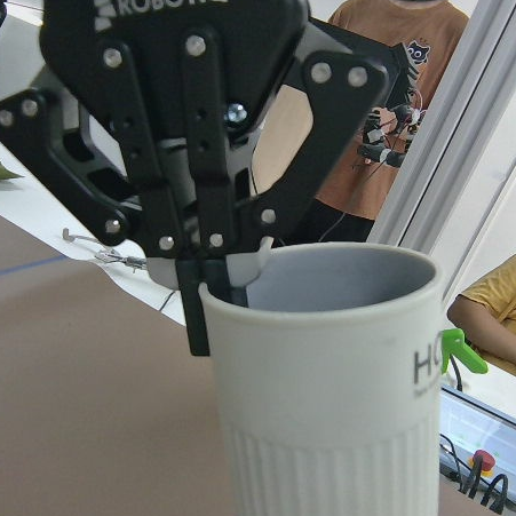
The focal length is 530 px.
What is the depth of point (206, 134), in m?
0.158
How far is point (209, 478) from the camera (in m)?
0.455
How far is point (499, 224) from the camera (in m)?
2.295
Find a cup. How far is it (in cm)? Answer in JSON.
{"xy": [326, 367], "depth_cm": 13.9}
